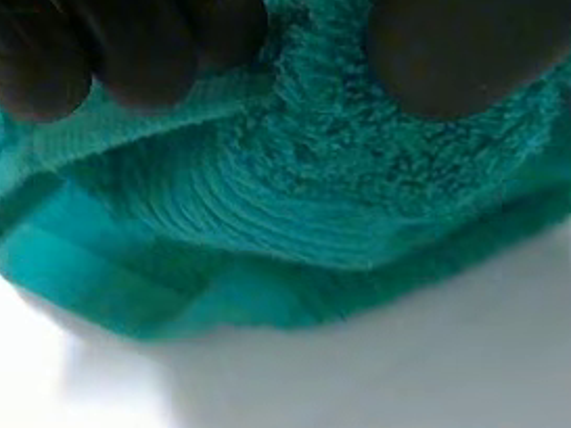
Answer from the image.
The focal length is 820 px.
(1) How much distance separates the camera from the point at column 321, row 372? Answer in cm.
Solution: Around 18.6 cm.
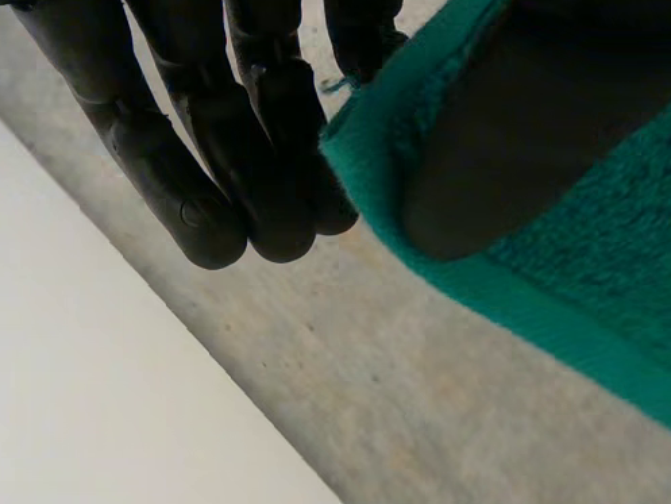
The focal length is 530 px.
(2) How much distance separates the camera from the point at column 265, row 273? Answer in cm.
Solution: Around 62.7 cm.
